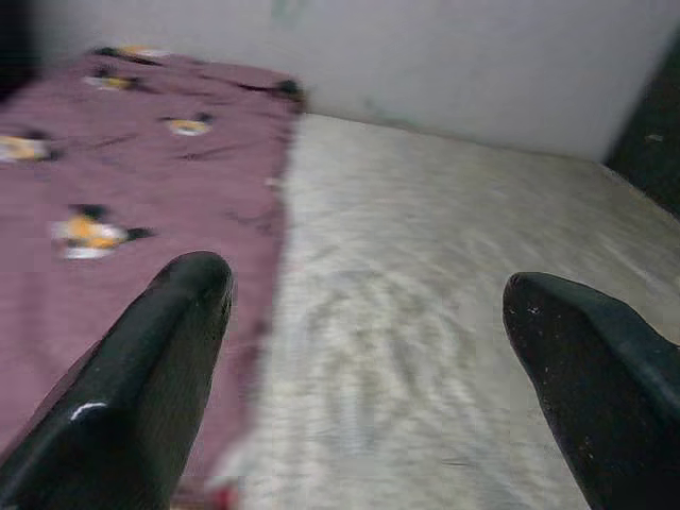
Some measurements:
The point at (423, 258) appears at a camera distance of 0.787 m.
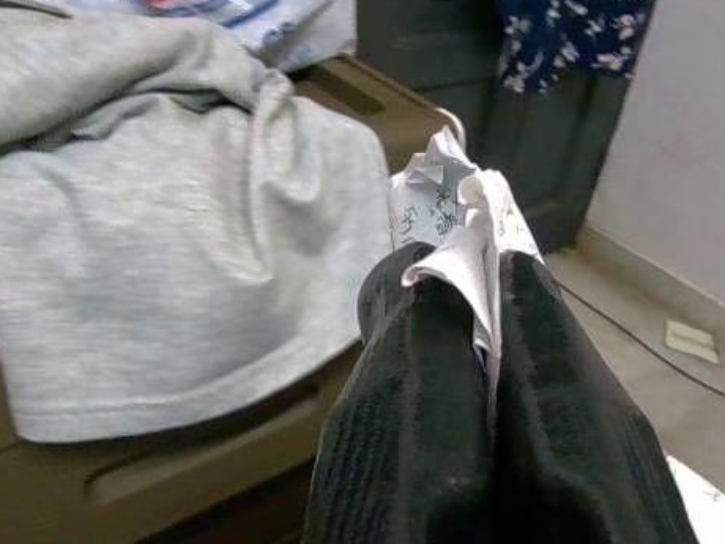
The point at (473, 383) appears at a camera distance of 0.063 m.
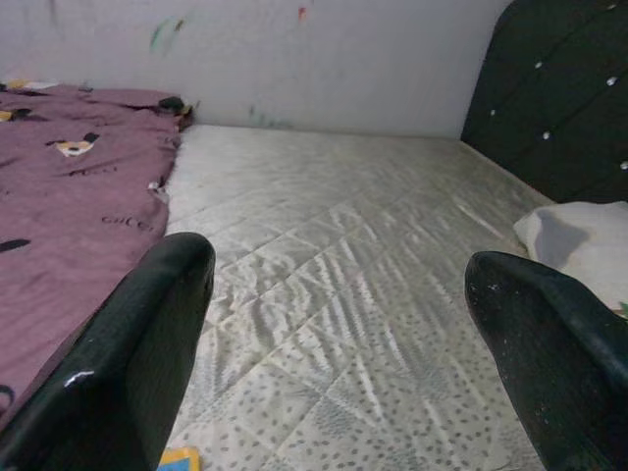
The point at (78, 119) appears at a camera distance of 1.110 m.
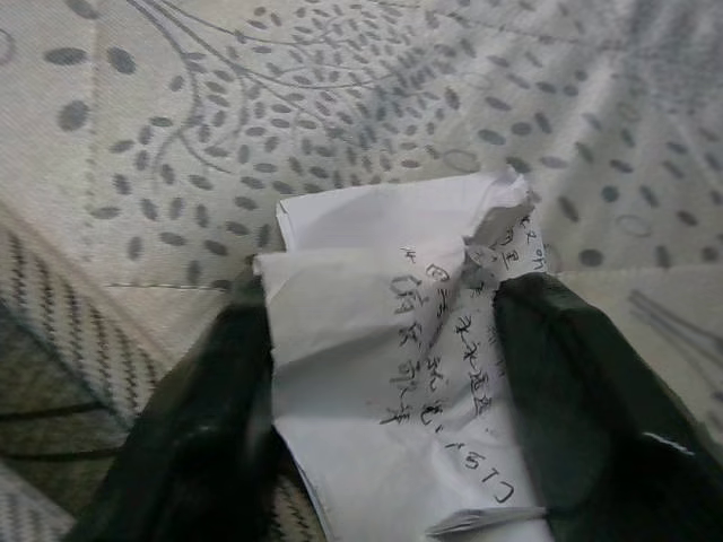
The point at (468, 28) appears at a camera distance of 0.151 m.
